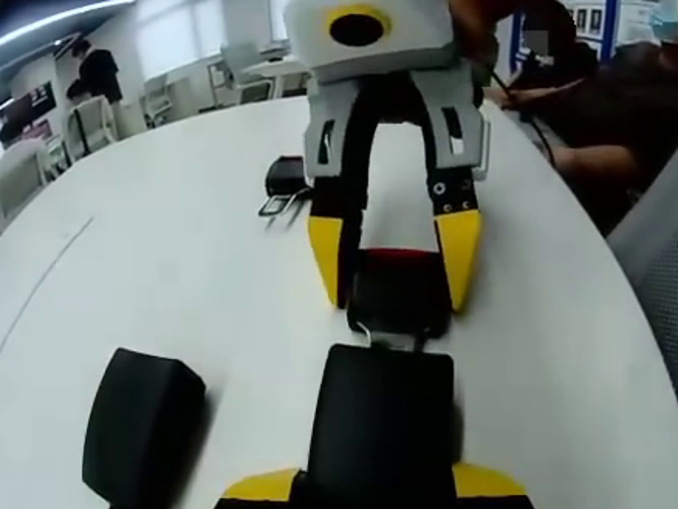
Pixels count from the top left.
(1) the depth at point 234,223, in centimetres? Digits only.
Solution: 25.6
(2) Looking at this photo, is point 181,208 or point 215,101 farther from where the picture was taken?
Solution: point 215,101
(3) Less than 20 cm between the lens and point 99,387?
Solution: Yes
